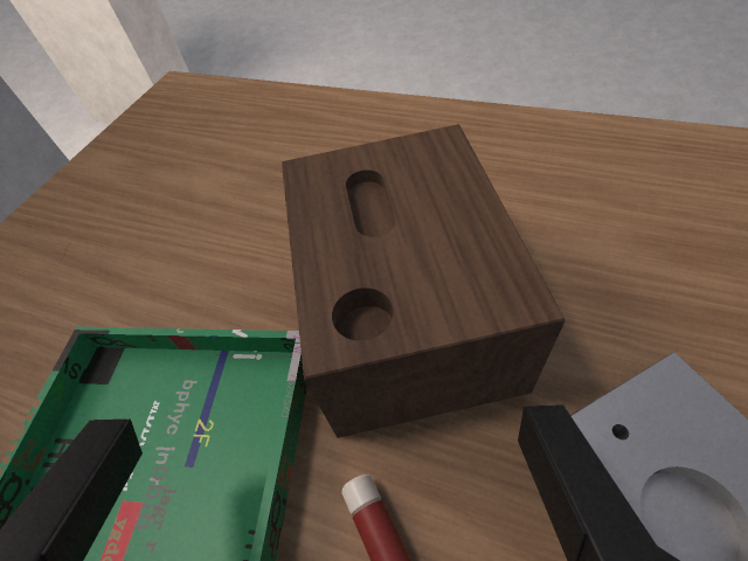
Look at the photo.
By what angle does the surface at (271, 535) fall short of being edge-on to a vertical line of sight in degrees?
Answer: 0
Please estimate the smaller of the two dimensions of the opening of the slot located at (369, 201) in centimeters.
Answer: 1.4
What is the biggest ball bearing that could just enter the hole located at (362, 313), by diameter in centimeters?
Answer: 1.8
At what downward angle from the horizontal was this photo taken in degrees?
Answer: 53
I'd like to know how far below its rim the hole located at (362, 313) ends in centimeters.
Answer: 1.0
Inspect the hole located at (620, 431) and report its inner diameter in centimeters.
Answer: 0.5
